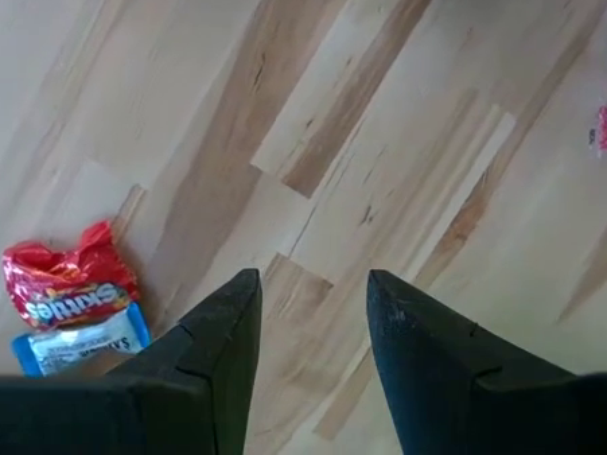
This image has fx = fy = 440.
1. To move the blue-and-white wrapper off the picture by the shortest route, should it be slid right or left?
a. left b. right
a.
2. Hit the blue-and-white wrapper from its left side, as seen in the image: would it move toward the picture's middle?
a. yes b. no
a.
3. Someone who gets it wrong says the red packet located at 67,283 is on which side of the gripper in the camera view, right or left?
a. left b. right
b.
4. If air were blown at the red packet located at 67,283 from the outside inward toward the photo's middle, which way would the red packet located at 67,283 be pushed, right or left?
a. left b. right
b.
